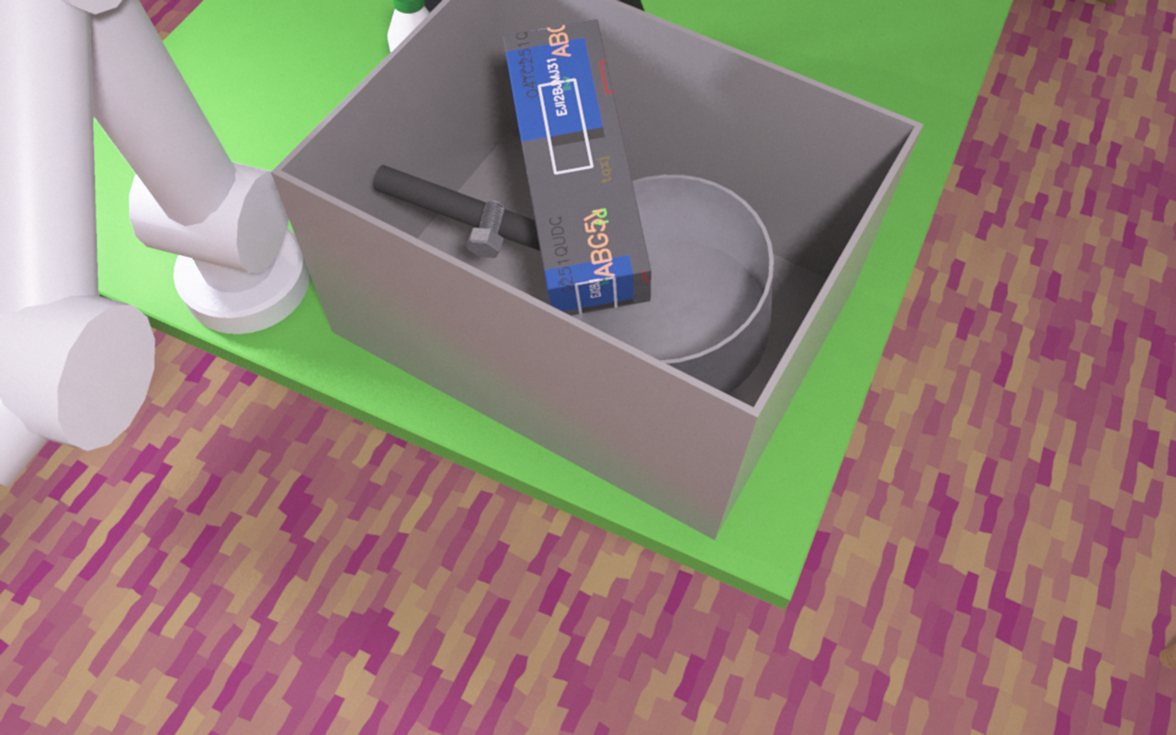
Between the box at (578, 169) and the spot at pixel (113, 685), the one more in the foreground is the box at (578, 169).
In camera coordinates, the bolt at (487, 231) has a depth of 767 mm.
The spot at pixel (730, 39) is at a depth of 1134 mm.
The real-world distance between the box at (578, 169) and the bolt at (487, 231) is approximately 90 mm.
